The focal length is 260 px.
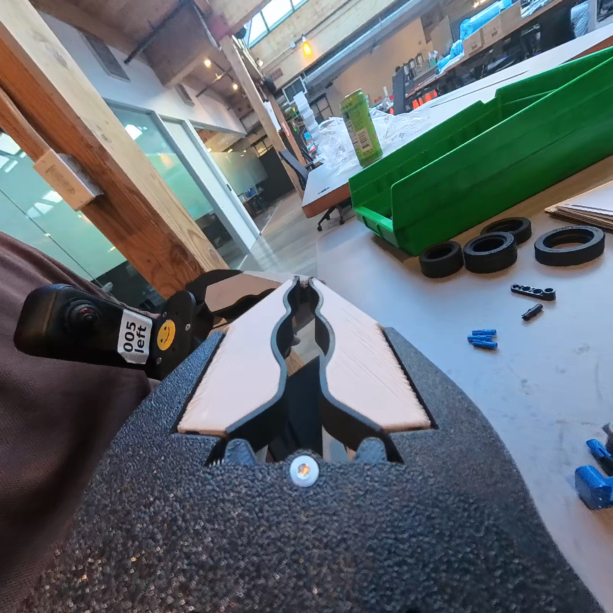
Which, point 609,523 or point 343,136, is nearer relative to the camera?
point 609,523

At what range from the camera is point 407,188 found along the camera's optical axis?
0.29 m

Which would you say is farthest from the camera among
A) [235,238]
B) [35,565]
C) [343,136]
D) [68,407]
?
[235,238]

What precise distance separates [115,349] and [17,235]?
291.0 centimetres

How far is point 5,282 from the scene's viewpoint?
0.700ft

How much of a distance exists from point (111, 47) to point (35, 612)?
531.1cm

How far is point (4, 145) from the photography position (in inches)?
86.72

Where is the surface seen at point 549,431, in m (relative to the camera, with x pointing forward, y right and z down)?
(0.140, 0.132, 0.068)

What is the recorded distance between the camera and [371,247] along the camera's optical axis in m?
0.44

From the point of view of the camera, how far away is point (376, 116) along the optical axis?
74.6 cm

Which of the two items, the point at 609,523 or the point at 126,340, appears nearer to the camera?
the point at 609,523

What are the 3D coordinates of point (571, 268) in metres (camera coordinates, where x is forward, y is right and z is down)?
(0.213, 0.219, -0.031)

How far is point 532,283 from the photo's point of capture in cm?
22.0

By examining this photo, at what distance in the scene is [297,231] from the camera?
4100mm

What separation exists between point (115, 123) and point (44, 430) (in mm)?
855

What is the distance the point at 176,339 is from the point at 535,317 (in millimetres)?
279

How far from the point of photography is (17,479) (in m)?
0.16
